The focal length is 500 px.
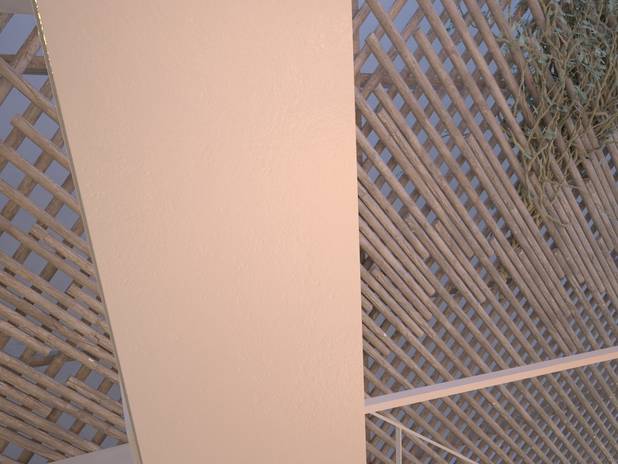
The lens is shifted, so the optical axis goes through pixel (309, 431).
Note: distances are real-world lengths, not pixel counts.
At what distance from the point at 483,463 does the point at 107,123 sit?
265cm

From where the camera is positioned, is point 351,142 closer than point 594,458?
Yes

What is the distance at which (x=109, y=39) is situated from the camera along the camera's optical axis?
0.22 m

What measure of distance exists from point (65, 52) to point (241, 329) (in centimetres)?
15

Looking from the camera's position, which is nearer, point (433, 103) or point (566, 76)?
point (433, 103)

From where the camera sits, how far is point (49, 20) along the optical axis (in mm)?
214

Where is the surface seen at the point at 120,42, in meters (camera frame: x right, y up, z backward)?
(-0.09, 0.18, -0.22)

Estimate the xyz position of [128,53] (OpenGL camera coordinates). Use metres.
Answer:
(-0.08, 0.17, -0.23)

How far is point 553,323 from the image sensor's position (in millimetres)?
2491

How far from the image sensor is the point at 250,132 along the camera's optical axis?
257mm

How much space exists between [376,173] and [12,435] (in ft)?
9.29

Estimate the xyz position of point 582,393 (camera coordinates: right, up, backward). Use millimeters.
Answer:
(1588, 222, -2881)

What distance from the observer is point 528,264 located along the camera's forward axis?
226 cm

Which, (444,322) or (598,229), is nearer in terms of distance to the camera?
(444,322)

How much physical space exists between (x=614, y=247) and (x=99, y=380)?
2.98 metres

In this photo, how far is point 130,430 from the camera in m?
0.45

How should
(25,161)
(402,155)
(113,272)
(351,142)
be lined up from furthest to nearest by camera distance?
(402,155)
(25,161)
(351,142)
(113,272)

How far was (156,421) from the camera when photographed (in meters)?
0.29

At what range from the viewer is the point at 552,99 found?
194cm

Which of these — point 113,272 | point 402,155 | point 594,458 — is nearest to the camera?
point 113,272

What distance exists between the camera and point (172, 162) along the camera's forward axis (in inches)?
9.8

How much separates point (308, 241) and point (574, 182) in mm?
2531

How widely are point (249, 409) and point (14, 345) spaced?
3.10 metres
